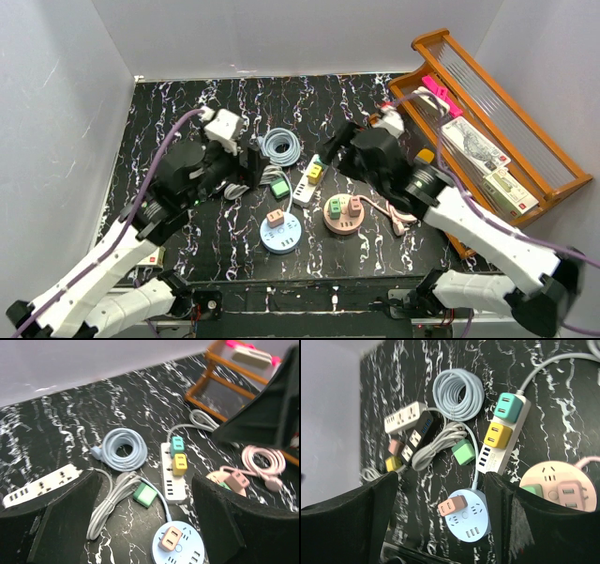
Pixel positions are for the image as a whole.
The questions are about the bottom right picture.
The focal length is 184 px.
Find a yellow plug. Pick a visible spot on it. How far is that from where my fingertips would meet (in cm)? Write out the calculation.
Where the fingertips would meet: pixel (440, 474), depth ≈ 14.9 cm
Yellow plug: pixel (498, 435), depth ≈ 29.7 cm
Forward = object depth - fingertip depth = 29.7 - 14.9 = 14.8 cm
Right of the fingertips ≈ 8.5 cm
Down from the fingertips ≈ -4.6 cm
Distance = √(forward² + right² + down²) = √(14.8² + 8.5² + (-4.6)²) = 17.7 cm
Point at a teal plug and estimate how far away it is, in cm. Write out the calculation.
Location: (508, 404)
Edges: (503, 419), (513, 394)
Apparent span = √((513 - 503)² + (419 - 394)²) = 27 px
Actual span ≈ 4.2 cm
Depth = focal length · actual span / apparent span = 184 · 4.2 / 27 = 28.6 cm
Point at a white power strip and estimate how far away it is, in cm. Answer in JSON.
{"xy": [495, 462], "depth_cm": 34.6}
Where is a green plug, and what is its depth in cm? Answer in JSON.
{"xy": [464, 452], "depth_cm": 39.5}
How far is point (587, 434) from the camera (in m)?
0.29
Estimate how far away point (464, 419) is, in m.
0.41
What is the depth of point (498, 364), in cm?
38.4
